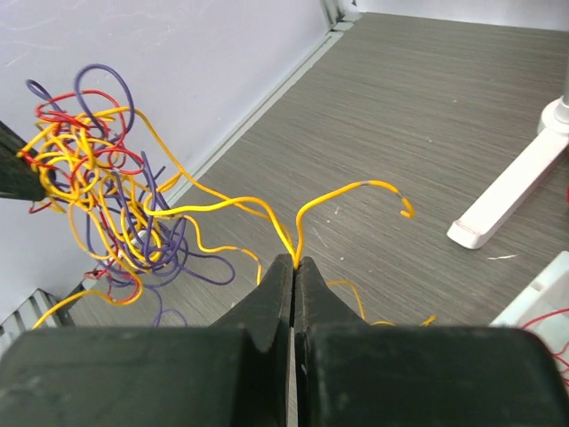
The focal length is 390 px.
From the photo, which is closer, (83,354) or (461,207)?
(83,354)

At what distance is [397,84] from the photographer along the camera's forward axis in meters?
0.55

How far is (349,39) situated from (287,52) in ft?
0.43

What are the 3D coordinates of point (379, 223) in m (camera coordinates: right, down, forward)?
(0.108, 0.012, 0.433)

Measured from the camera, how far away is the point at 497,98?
465 mm

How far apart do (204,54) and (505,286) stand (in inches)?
21.86

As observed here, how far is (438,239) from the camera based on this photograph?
392 millimetres

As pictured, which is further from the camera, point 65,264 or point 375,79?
point 65,264

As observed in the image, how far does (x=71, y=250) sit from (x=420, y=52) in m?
0.63

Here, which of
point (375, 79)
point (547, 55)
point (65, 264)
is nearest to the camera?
point (547, 55)

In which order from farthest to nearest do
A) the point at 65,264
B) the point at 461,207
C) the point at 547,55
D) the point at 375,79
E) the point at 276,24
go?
the point at 276,24 → the point at 65,264 → the point at 375,79 → the point at 547,55 → the point at 461,207

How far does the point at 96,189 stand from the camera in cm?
20.6

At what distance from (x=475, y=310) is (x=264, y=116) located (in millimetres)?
442

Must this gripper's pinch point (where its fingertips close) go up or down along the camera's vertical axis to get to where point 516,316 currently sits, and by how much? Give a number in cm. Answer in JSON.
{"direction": "down", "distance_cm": 5.0}

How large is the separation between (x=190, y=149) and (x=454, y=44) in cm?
45.9

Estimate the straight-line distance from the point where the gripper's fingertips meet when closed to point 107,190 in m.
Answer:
0.12

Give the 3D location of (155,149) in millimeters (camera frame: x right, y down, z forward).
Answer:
(-214, -107, 648)

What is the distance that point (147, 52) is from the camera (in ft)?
1.90

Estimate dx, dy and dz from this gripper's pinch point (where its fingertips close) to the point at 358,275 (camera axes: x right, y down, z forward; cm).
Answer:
(7.6, 4.6, 25.7)

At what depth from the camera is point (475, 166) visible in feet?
1.39

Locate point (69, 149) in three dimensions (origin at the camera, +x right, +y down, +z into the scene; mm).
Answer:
(-109, -33, 200)

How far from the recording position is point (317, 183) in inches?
19.93

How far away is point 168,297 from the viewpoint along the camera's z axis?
49.9 centimetres

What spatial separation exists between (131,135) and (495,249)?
0.53m

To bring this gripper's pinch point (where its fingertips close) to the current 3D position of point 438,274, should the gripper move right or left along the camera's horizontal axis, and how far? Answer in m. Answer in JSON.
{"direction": "right", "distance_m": 0.149}

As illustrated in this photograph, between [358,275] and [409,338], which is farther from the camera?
[358,275]

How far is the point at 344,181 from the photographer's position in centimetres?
48.8
